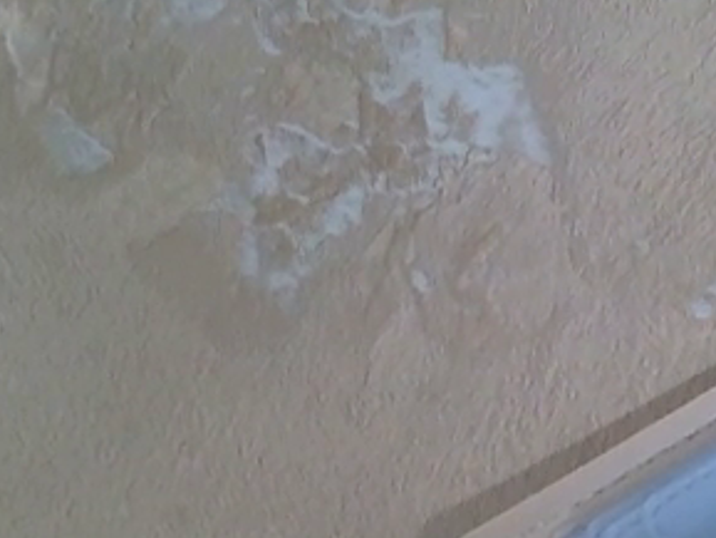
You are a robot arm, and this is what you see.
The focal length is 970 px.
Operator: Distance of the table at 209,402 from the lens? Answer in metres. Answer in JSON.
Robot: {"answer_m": 0.124}
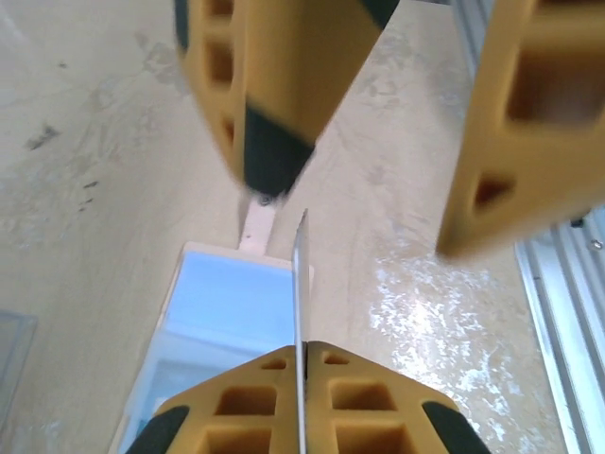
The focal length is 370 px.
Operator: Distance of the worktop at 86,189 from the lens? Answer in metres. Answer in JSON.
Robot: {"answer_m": 0.312}
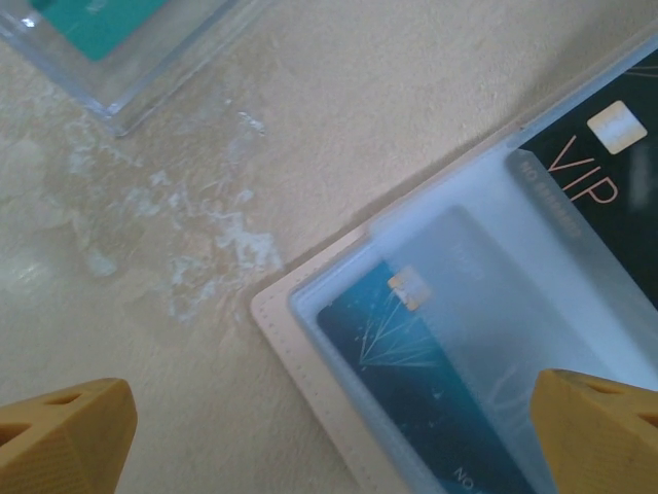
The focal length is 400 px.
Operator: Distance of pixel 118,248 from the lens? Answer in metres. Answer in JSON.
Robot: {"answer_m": 0.136}
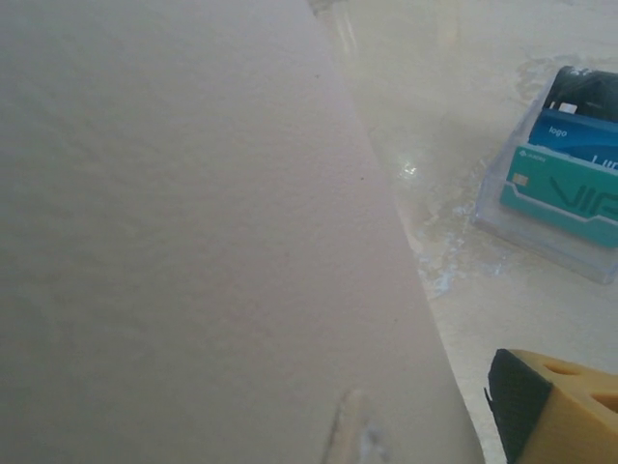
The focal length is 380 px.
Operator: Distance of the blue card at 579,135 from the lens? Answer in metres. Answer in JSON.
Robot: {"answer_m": 0.275}
